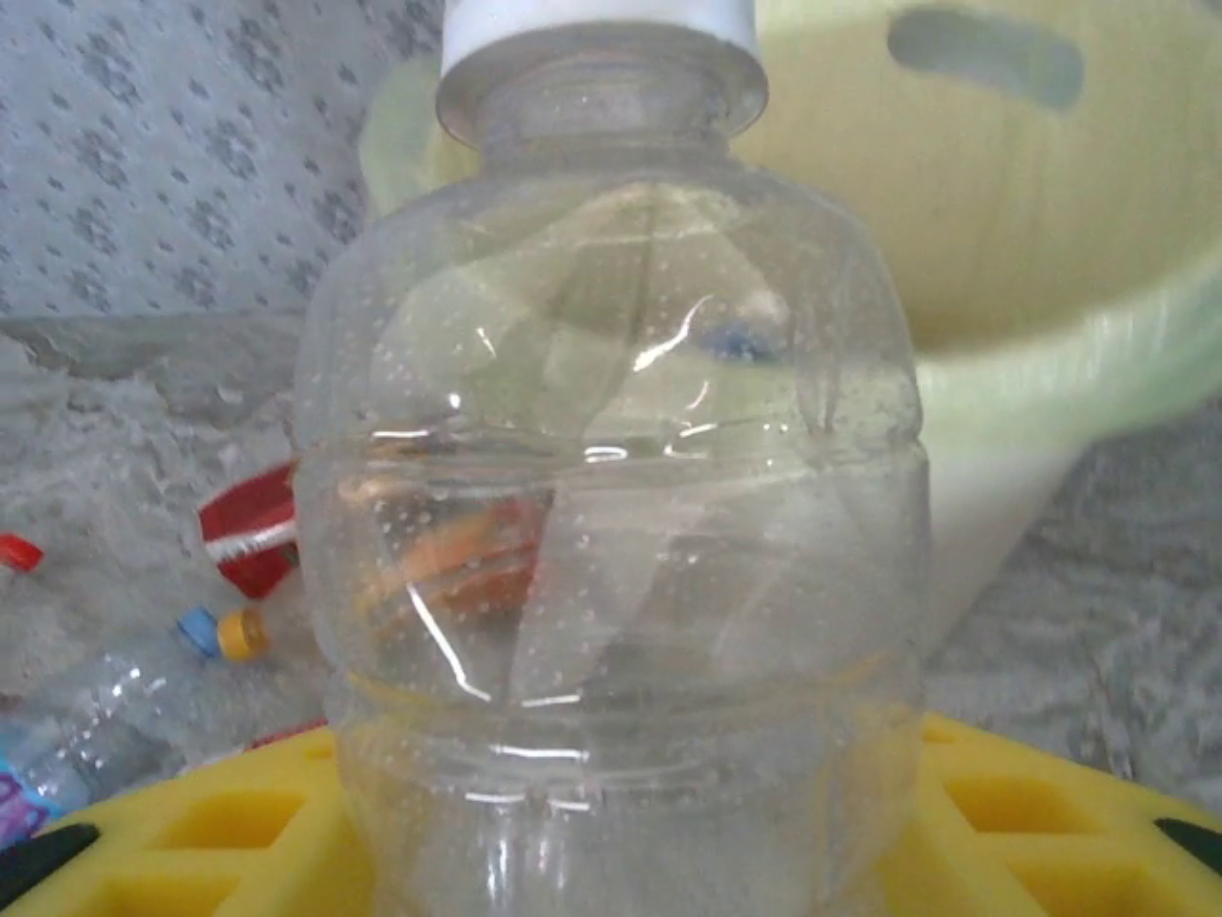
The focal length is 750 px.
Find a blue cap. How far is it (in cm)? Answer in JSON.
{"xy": [197, 621], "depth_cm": 45.1}
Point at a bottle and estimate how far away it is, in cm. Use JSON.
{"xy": [142, 711], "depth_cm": 47.1}
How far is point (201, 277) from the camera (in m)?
0.676
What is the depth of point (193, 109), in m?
0.541
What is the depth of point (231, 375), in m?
0.653
